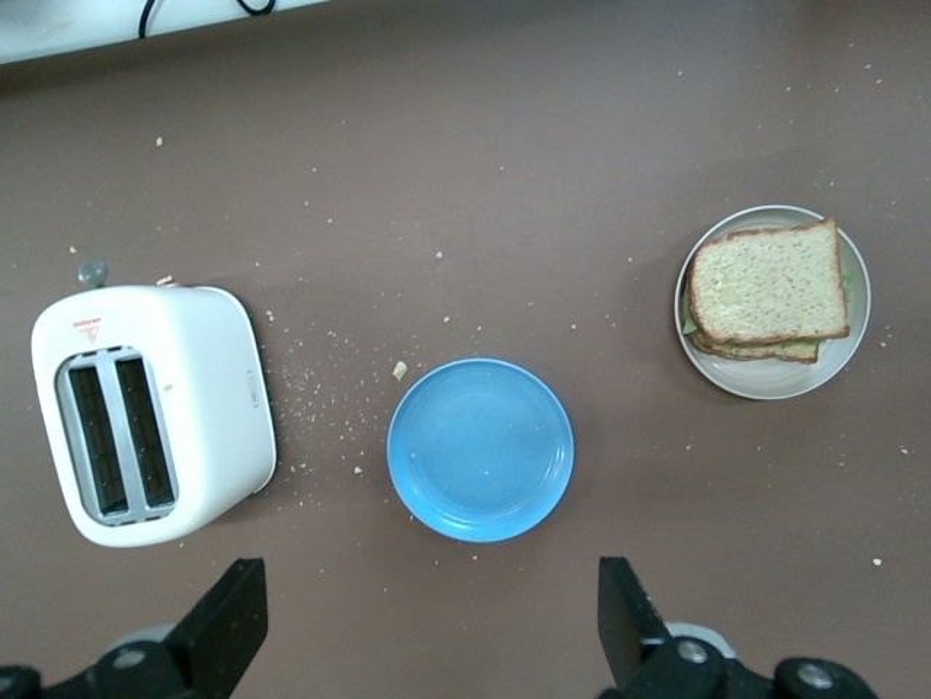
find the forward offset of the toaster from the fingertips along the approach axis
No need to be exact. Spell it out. thirty centimetres
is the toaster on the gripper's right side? no
